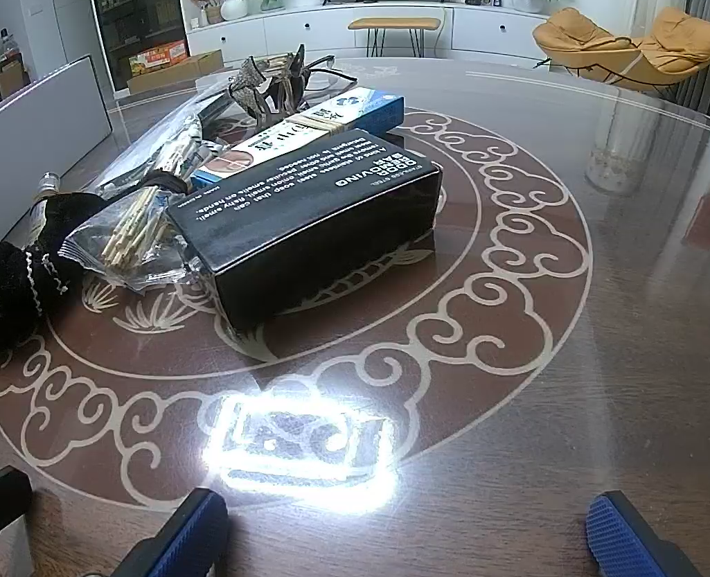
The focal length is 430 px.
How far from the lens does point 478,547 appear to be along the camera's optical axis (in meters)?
0.092

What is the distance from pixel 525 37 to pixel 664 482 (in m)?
2.954

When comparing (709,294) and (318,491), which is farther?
(709,294)

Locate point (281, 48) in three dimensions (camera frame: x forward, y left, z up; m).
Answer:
(2.770, 0.572, 1.783)

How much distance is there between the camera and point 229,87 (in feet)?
0.877

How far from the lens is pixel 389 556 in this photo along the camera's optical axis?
9.3 centimetres

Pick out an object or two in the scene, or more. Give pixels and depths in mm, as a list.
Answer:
- black box (314,221): 145 mm

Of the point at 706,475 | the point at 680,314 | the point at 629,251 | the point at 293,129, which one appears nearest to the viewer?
the point at 706,475

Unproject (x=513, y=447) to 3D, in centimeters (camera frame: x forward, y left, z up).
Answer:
(11.2, -4.6, -4.5)

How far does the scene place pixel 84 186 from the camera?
0.299m

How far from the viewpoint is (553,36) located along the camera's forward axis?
5.392 ft

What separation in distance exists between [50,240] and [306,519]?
18.2 cm

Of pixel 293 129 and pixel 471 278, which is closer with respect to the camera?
pixel 471 278

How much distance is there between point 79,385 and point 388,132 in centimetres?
23.8

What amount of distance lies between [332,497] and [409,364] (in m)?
0.051

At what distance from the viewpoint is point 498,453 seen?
11.1 cm

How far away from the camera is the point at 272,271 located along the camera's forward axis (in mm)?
144

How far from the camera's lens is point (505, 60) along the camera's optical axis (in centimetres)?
242.5
